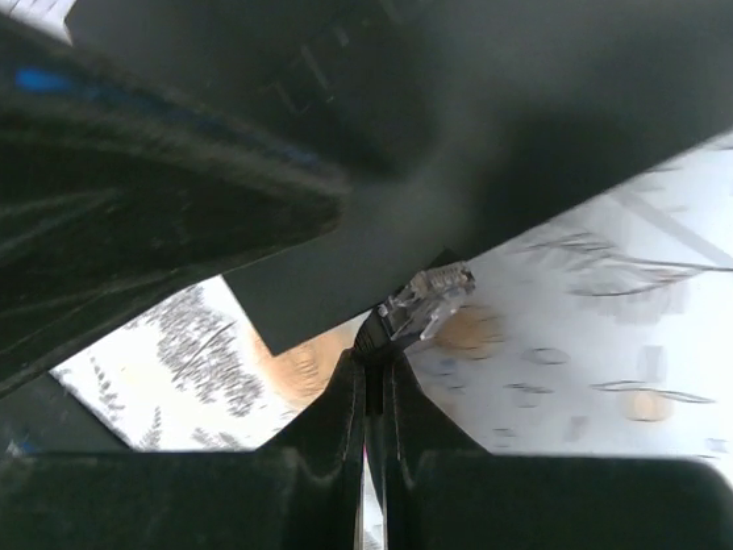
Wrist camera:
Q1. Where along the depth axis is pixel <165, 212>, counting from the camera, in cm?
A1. 6.5

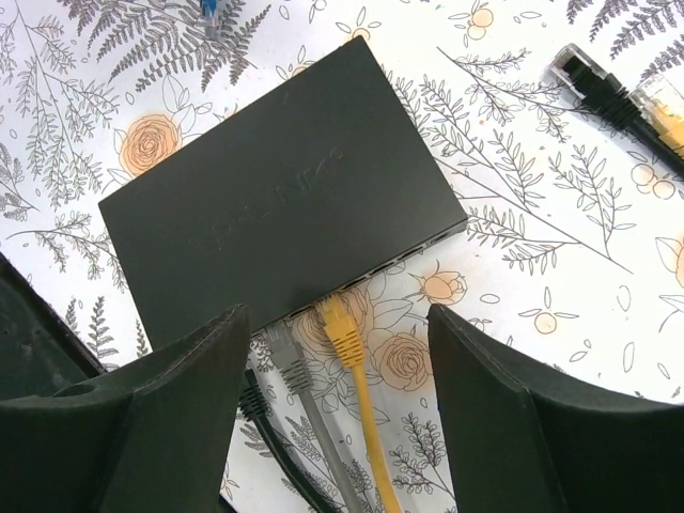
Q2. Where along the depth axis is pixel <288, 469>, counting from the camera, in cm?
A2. 19.8

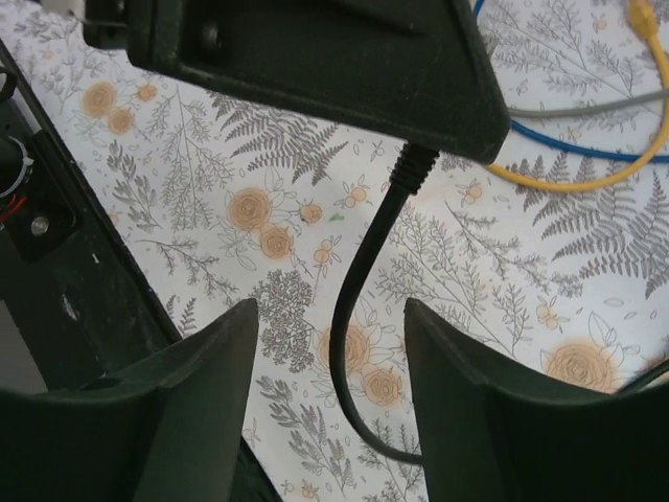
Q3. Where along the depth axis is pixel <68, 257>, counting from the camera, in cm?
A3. 39.5

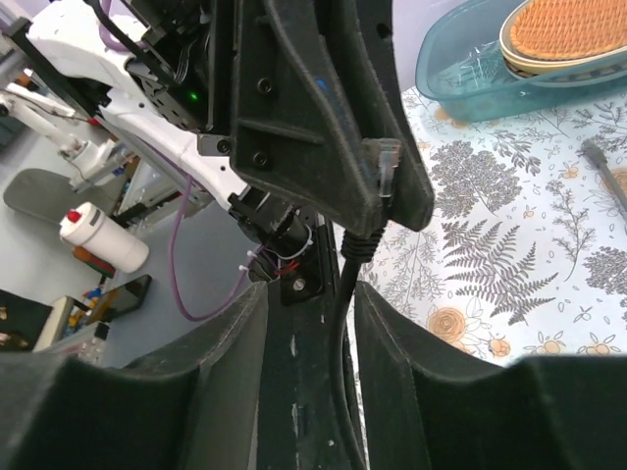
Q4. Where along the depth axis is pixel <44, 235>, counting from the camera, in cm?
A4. 226.2

